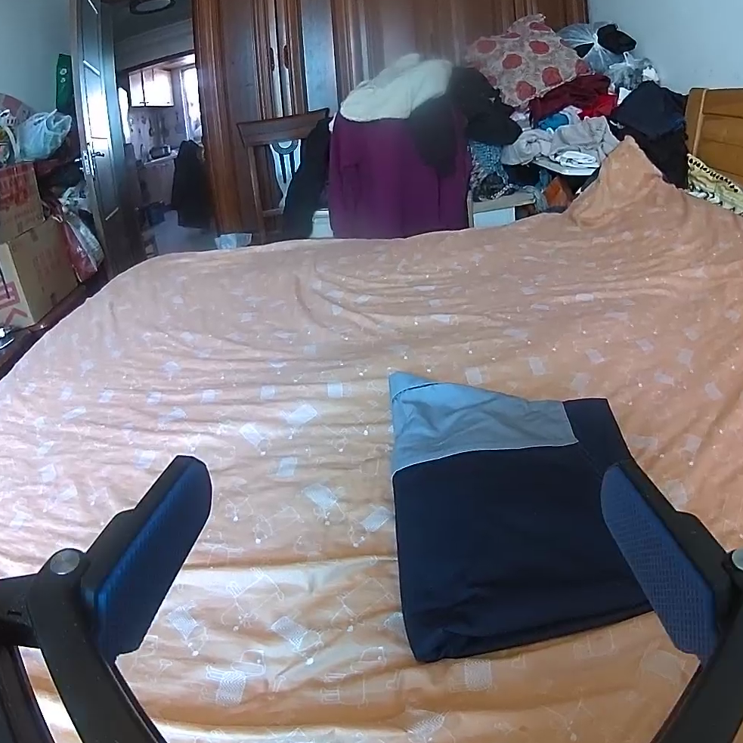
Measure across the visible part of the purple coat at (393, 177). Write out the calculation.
Real size ≈ 55.8 cm
Edge pixels: (329, 177), (469, 178)
Size in pixels = √((469 − 329)² + (178 − 177)²) = 140 px
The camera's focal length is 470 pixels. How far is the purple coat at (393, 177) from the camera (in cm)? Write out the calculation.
Distance = focal length × real size / size in pixels = 470 × 55.8 / 140 = 187.3 cm
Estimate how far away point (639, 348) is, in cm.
68.3
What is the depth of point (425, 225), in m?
1.789
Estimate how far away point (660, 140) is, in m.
1.457
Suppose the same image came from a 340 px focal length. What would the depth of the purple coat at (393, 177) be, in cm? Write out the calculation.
Distance = focal length × real size / size in pixels = 340 × 55.8 / 140 = 135.5 cm
